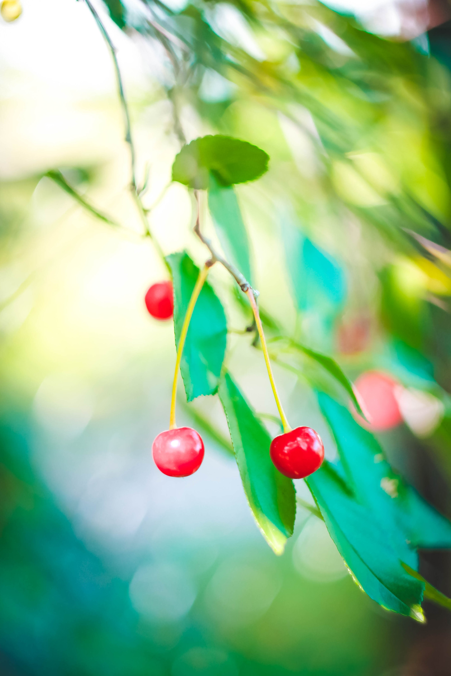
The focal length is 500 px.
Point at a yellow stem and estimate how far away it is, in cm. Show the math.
Location: (184, 337)
Edges: (169, 427), (205, 264)
Size in the image = √((205 - 169)² + (427 - 264)²) = 167 px
Real size ≈ 5.1 cm
Depth = focal length · real size / size in the image = 500 · 5.1 / 167 = 15.3 cm
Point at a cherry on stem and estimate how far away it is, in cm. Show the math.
Location: (175, 438)
Edges: (175, 475), (205, 264)
Size in the image = √((205 - 175)² + (475 - 264)²) = 213 px
Real size ≈ 6.5 cm
Depth = focal length · real size / size in the image = 500 · 6.5 / 213 = 15.3 cm
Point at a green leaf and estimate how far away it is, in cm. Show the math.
Location: (258, 468)
Edges: (226, 372), (282, 551)
Size in the image = √((282 - 226)² + (551 - 372)²) = 188 px
Real size ≈ 5.7 cm
Depth = focal length · real size / size in the image = 500 · 5.7 / 188 = 15.2 cm
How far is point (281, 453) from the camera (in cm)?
14.5
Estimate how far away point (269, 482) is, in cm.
15.3
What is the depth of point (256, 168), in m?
0.169
